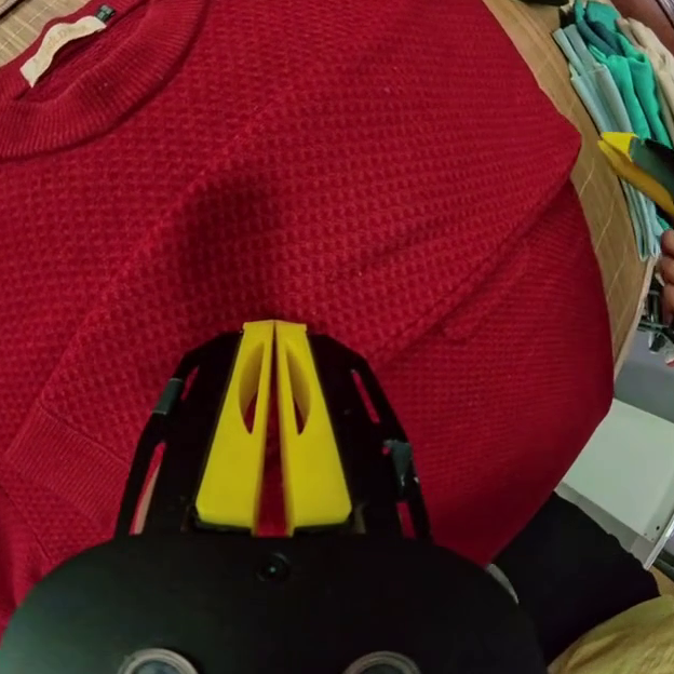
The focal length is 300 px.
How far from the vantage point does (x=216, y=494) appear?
2.39 inches

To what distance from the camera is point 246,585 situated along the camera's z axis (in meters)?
0.04

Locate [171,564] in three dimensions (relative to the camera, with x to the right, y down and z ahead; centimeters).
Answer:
(-2.8, 4.2, 4.1)

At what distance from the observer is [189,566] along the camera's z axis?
0.04 meters

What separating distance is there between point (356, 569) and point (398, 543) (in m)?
0.01

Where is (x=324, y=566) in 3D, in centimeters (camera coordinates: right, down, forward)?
(0.0, 4.2, 4.7)

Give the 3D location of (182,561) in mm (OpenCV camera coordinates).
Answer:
(-26, 42, 42)

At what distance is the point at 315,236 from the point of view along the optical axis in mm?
120

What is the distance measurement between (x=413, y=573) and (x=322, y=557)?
1.8cm

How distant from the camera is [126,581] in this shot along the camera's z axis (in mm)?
35

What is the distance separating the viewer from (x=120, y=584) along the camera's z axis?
34mm

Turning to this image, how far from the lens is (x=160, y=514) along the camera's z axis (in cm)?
5.3

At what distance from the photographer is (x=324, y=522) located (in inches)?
2.45

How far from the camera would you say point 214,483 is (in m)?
0.06
